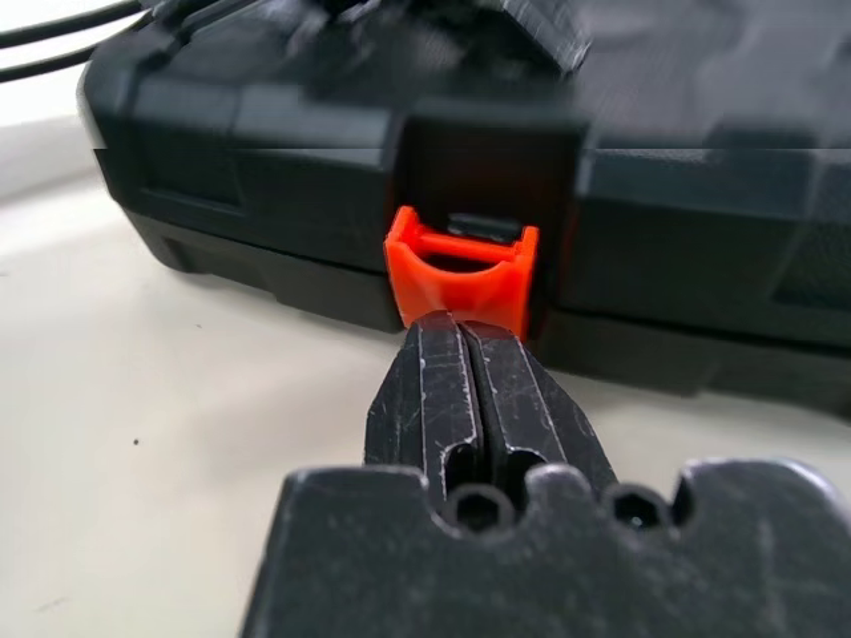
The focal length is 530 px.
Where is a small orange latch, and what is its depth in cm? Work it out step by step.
Pixel: (492, 295)
Endpoints: (387, 263), (529, 282)
Size in pixels = sqrt((529 - 387)**2 + (282 - 263)**2) = 143 px
Real size ~ 2.9 cm
Depth = focal length * real size / size in pixels = 530 * 2.9 / 143 = 10.7 cm
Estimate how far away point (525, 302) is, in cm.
10.8
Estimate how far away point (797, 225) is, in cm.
8.8
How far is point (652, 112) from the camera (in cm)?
9.6
